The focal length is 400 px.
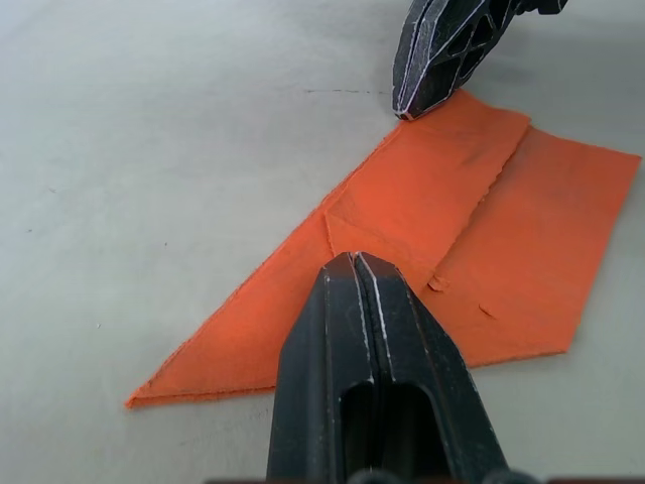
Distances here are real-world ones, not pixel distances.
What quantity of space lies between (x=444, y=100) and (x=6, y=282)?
14.7 cm

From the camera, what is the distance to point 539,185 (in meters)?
0.123

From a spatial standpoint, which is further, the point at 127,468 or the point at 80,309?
the point at 80,309

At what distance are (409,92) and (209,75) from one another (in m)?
0.082

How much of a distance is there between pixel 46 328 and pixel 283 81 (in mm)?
116

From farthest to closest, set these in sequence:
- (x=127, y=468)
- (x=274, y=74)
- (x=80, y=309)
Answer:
(x=274, y=74) > (x=80, y=309) > (x=127, y=468)

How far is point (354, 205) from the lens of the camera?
0.117m

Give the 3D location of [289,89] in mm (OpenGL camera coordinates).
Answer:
(-13, 59, -153)

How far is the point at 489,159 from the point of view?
0.419 ft

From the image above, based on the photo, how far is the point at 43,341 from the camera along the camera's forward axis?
0.098 m

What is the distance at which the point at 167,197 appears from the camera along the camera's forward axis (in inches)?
4.78

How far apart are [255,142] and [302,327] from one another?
0.276 feet

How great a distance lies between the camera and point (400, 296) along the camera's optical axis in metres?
0.071

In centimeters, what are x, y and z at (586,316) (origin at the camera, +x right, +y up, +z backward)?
(6.6, -1.9, -9.8)

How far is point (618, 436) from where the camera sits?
0.085m

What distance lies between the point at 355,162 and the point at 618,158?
87 mm

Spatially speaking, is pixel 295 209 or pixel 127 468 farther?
pixel 295 209

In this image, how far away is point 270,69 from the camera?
0.161m

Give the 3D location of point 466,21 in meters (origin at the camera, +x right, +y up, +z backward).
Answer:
(0.046, 0.070, -0.125)

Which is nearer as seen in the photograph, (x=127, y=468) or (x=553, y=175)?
(x=127, y=468)

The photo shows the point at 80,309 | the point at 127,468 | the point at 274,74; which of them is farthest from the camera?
the point at 274,74

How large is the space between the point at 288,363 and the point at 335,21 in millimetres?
168

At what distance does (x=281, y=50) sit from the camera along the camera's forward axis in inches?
6.65
